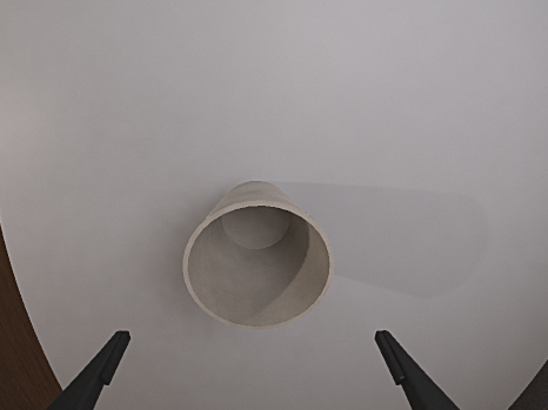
Along the viewing direction, how far away is the point at (195,119)?
(a) 17.5 inches
(b) 9.0 inches
(c) 66.4 inches
(d) 34.1 inches
Answer:
b
For this image, determine the depth of the point at (61,33).
(a) 3.1 inches
(b) 2.0 inches
(c) 4.8 inches
(d) 7.4 inches
Answer:
d
Please compute the straight-line distance between the cup @ (258,260) and the point at (195,119).
(a) 1.5 inches
(b) 4.9 inches
(c) 2.7 inches
(d) 9.1 inches
Answer:
b
The point at (301,8) and the point at (79,193): which one is nearer to the camera?
(a) the point at (79,193)
(b) the point at (301,8)
Answer:
b
Give me the range from the camera to the cup @ (258,260).
(a) 20.8 inches
(b) 9.9 inches
(c) 4.7 inches
(d) 2.3 inches
Answer:
b
what depth is the point at (71,146) at
(a) 18.0 inches
(b) 74.7 inches
(c) 36.6 inches
(d) 8.8 inches
Answer:
d
the point at (275,106) or the point at (118,264) nearer to camera
(a) the point at (275,106)
(b) the point at (118,264)
Answer:
a
Between the point at (118,264) and the point at (301,8), what's the distance?
(a) 53.2 inches
(b) 24.2 inches
(c) 5.0 inches
(d) 11.0 inches
Answer:
d
